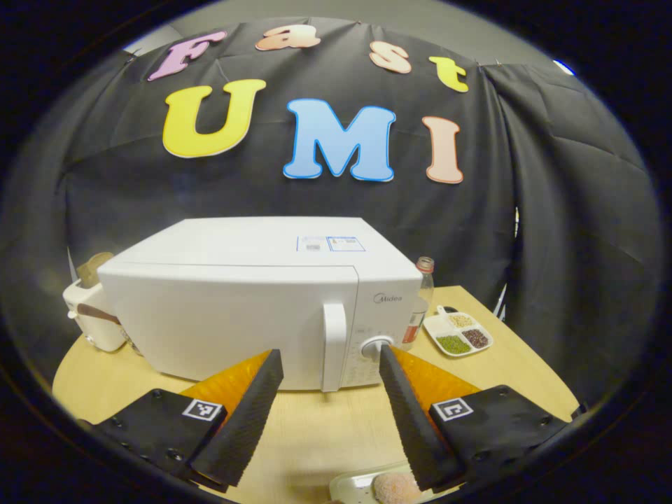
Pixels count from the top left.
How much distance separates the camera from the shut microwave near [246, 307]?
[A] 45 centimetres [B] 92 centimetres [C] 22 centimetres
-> [C]
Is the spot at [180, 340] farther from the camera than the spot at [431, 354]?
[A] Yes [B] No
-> [B]
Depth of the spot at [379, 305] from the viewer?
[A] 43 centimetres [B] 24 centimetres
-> [B]
